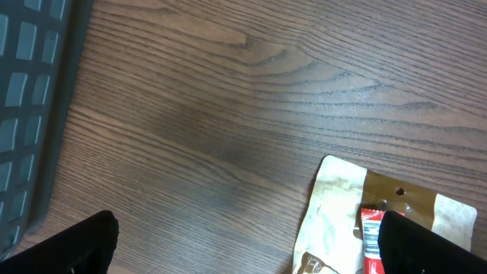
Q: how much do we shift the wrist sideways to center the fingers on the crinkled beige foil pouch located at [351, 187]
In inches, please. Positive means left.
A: -4.2
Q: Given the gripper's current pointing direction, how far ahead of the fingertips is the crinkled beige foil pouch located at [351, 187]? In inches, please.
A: 5.1
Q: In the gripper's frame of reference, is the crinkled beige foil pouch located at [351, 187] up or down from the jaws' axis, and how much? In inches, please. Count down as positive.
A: 3.2
